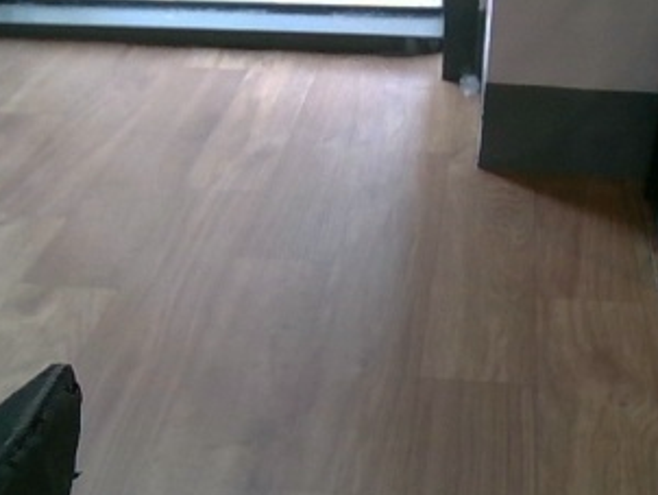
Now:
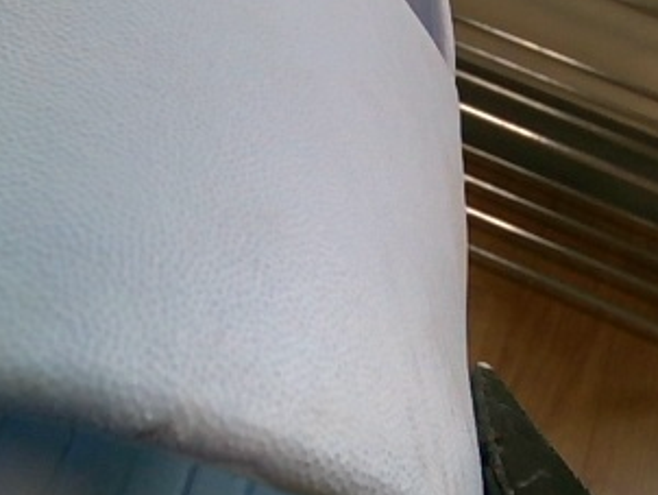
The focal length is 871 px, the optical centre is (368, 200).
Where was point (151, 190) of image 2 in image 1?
out of view
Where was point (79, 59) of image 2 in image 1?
out of view
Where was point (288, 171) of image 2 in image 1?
out of view
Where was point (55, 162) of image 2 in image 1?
out of view
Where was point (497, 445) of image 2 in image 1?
on the gripper
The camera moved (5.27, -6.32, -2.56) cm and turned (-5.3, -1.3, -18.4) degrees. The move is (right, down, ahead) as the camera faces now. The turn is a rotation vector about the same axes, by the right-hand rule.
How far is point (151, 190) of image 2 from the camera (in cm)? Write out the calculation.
Match in image 1: out of view, so can't triangulate
Estimated depth ≈ 6.1 cm
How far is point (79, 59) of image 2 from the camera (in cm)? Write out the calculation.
Match in image 1: out of view, so can't triangulate
Estimated depth ≈ 6.5 cm
